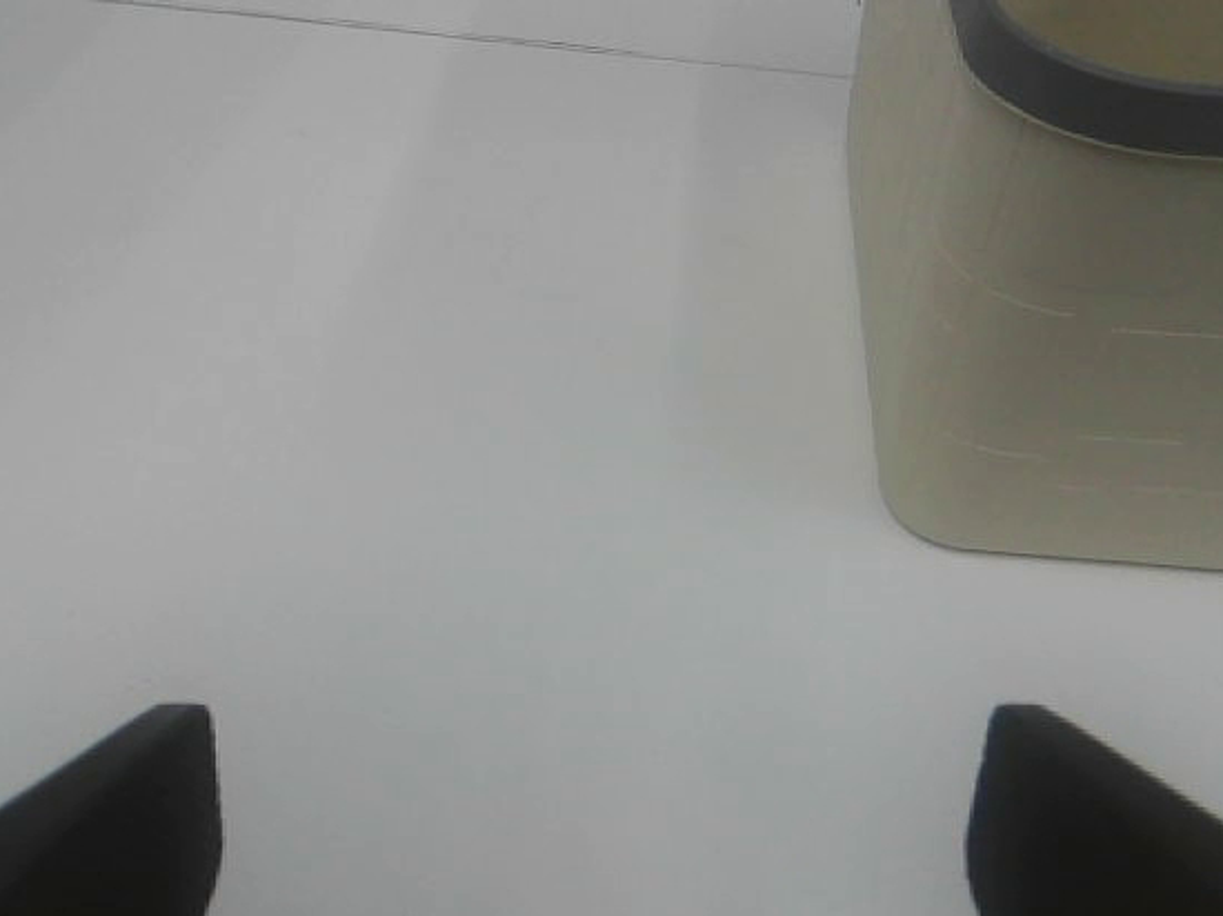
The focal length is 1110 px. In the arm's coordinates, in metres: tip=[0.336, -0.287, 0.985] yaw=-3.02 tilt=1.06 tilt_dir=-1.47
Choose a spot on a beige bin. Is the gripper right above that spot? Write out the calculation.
Beige bin: at (1086, 332)
Going straight down, the gripper lands: below the image
Offset right in the image ≈ 0.160 m
Offset up in the image ≈ 0.203 m
Image right, in the arm's axes = (cos(yaw), sin(yaw)) = (cos(-3.02), sin(-3.02)) = (-0.993, -0.121)
Image up, in the arm's axes = (-sin(yaw), cos(yaw)) = (0.121, -0.993)
Move = offset right × image right + offset up × image up = 0.160 × (-0.993, -0.121) + 0.203 × (0.121, -0.993) = (-0.134, -0.221) m
New position = tip + move = (0.336, -0.287) + (-0.134, -0.221) = (0.202, -0.508) m
Length of the move = √((-0.134)² + (-0.221)²) = 0.258 m
Lined up (within 0.02 m)? 0.258 ≥ 0.02, so no
